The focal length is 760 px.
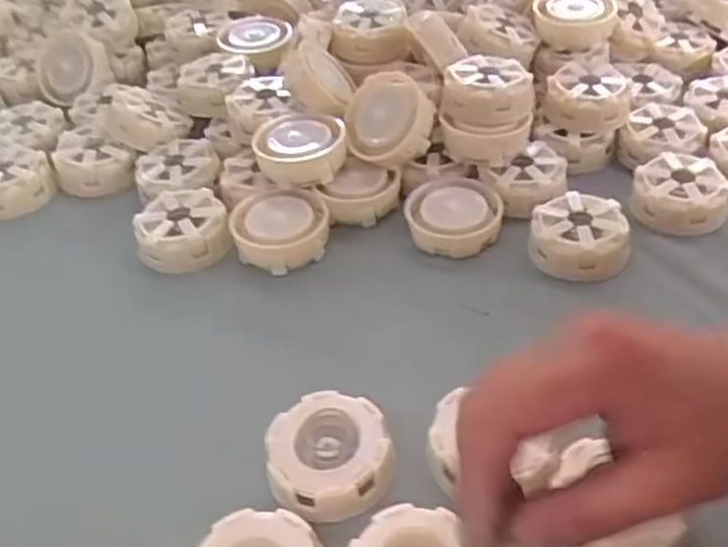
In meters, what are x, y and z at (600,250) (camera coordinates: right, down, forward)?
(0.143, -0.014, 0.456)

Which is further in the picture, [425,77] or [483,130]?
[425,77]

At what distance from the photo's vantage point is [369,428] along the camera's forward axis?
1.262 ft

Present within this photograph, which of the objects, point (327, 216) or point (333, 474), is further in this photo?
point (327, 216)

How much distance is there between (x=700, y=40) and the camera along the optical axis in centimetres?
60.1

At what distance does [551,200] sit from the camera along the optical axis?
0.493m

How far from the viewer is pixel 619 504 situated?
0.850 ft

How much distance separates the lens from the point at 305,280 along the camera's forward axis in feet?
1.619

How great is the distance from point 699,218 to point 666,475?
0.871 ft

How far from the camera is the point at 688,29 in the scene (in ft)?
1.997

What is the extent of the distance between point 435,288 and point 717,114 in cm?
24.9

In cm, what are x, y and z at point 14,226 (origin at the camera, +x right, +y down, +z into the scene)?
(-24.5, -3.4, 55.2)

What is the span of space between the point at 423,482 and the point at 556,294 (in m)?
0.151

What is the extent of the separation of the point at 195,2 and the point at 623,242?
421 mm

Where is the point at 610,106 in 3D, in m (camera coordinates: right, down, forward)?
(0.173, -0.117, 0.522)

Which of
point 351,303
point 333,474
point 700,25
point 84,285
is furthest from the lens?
point 700,25

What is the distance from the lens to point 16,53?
680 millimetres

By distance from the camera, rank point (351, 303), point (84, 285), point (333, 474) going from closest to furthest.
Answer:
point (333, 474)
point (351, 303)
point (84, 285)

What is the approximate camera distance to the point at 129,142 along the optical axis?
0.563 meters

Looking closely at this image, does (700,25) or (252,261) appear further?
(700,25)

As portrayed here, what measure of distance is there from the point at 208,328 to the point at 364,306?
0.098 m

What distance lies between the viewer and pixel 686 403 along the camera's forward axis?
0.256m
